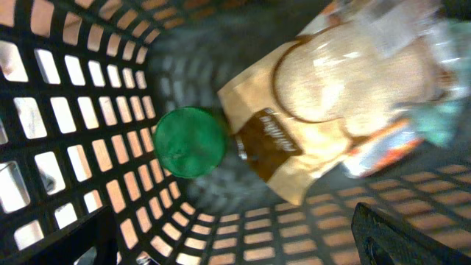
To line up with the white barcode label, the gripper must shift right.
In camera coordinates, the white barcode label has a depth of 20.6 cm.
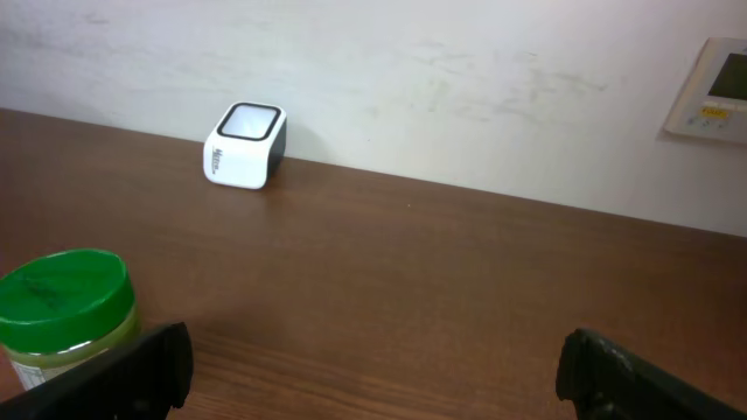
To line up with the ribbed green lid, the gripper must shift left.
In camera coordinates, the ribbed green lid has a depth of 21.6 cm.
